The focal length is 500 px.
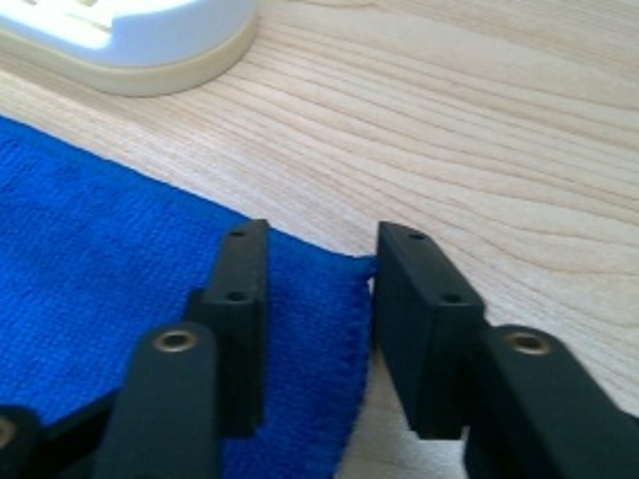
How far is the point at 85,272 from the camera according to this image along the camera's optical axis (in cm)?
9.3

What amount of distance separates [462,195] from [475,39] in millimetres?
63

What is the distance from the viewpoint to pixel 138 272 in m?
0.10

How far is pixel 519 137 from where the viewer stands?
0.14 m

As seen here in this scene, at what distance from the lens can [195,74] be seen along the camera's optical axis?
140 mm

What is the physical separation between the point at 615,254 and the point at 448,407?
0.07 meters

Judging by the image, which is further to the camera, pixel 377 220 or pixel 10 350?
pixel 377 220

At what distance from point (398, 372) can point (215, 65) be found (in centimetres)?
10.3

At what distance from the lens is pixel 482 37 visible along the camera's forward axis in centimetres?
16.5

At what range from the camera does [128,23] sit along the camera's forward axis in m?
0.12

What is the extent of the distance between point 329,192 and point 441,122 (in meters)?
0.04

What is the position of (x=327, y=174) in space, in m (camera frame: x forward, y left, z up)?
(0.132, -0.002, 0.017)

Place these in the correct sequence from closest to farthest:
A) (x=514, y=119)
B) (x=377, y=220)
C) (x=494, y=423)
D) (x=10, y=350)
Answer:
(x=494, y=423) < (x=10, y=350) < (x=377, y=220) < (x=514, y=119)

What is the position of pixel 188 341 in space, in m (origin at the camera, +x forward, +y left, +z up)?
(0.070, 0.019, -0.015)

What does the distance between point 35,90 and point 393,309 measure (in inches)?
4.90

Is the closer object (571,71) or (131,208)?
(131,208)

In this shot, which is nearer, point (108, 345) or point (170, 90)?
point (108, 345)

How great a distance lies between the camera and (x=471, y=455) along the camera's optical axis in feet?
0.24

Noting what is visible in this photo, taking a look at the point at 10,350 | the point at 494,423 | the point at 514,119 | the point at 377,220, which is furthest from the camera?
the point at 514,119

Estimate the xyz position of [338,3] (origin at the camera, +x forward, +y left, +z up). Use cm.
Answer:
(16.9, -0.6, 7.9)

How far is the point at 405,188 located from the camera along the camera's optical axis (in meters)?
0.13

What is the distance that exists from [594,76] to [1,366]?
175 millimetres

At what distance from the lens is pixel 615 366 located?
111 millimetres
